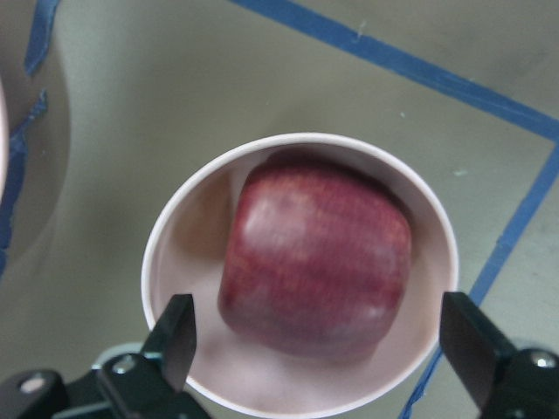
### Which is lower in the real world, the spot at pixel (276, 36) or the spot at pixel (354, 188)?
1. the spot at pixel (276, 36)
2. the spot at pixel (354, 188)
1

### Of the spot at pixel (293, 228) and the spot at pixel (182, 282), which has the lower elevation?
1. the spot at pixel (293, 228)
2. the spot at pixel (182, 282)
2

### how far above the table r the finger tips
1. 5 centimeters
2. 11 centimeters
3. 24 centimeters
1

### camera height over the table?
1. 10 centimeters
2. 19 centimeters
2

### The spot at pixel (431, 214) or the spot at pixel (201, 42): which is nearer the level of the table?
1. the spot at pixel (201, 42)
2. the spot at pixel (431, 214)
1

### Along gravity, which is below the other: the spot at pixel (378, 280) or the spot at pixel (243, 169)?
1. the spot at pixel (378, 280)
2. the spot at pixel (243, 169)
2

